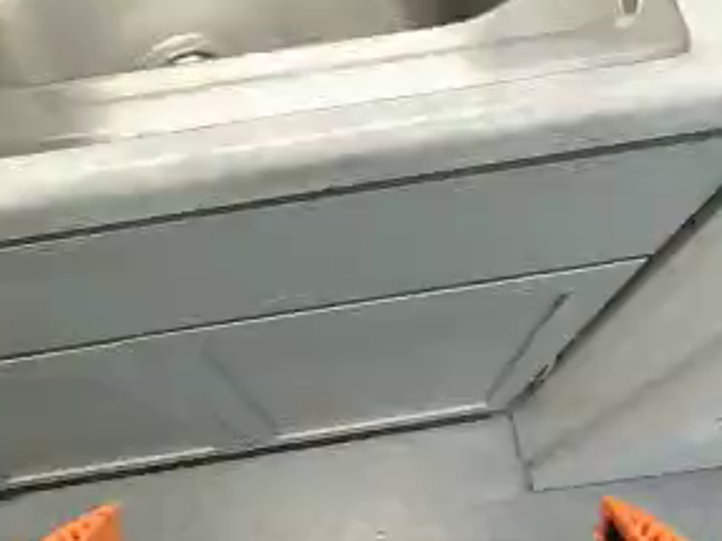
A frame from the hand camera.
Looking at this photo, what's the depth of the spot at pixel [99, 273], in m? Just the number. 0.39
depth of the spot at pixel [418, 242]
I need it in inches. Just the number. 17
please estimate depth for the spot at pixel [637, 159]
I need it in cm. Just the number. 37
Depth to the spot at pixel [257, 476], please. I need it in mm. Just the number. 1076
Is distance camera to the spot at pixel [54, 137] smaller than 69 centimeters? yes
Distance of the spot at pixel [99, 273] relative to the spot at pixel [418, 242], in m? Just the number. 0.21
